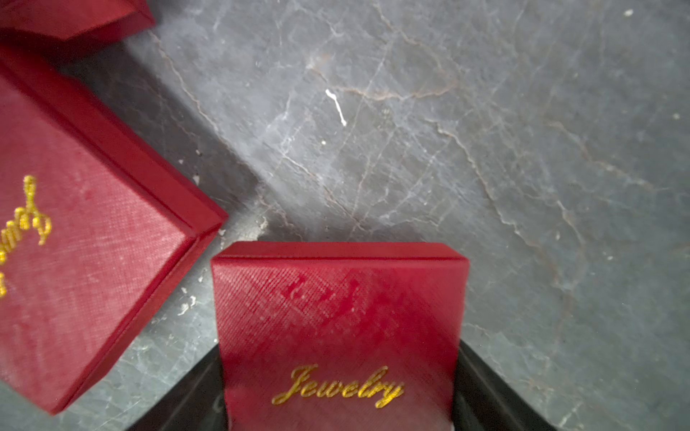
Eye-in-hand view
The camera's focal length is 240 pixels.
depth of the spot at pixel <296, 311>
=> ~7.6 cm
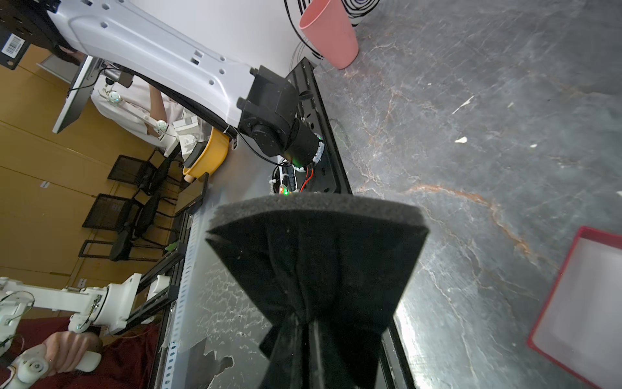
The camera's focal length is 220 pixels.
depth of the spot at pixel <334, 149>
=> ~36.6 cm
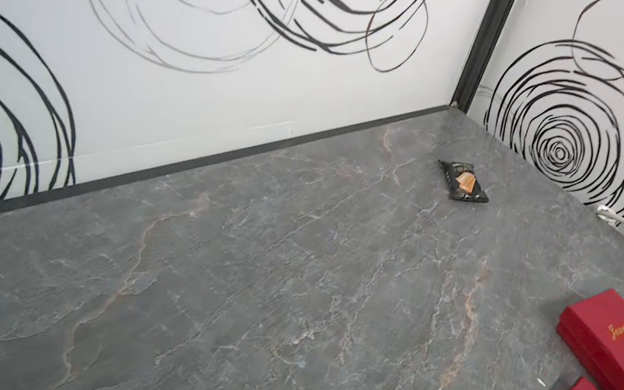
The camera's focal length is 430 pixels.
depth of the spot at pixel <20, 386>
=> ~32.7 cm
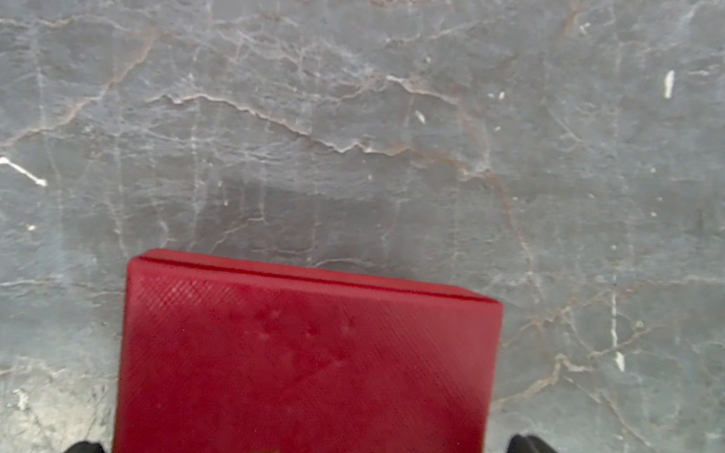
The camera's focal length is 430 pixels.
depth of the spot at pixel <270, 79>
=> ~12.1 cm
